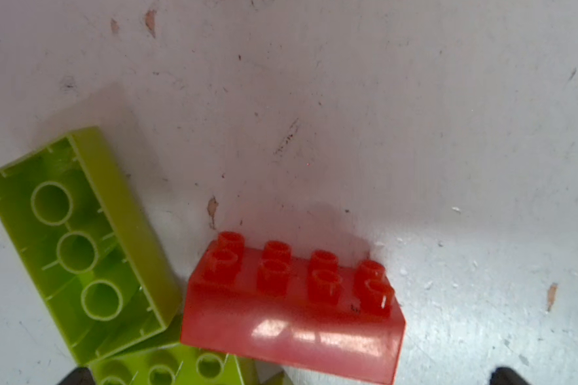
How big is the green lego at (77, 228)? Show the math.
Real span ≈ 6.3 cm
Edge pixels: (37, 151), (137, 343)
Span in the image = √((137 − 37)² + (343 − 151)²) = 216 px
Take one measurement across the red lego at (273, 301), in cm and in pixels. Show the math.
Real span ≈ 6.4 cm
Edge pixels: (188, 284), (405, 328)
Span in the image = √((405 − 188)² + (328 − 284)²) = 221 px
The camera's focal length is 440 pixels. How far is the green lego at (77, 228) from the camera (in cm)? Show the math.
Distance = focal length × real span ÷ span in the image = 440 × 6.3 ÷ 216 = 12.8 cm
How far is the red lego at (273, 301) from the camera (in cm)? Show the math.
Distance = focal length × real span ÷ span in the image = 440 × 6.4 ÷ 221 = 12.7 cm
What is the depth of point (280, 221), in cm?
15.5
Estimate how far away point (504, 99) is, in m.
0.15
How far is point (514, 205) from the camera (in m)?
0.15
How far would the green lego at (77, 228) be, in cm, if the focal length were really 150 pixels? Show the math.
Distance = focal length × real span ÷ span in the image = 150 × 6.3 ÷ 216 = 4.4 cm
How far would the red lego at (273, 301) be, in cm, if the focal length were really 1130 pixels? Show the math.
Distance = focal length × real span ÷ span in the image = 1130 × 6.4 ÷ 221 = 32.7 cm
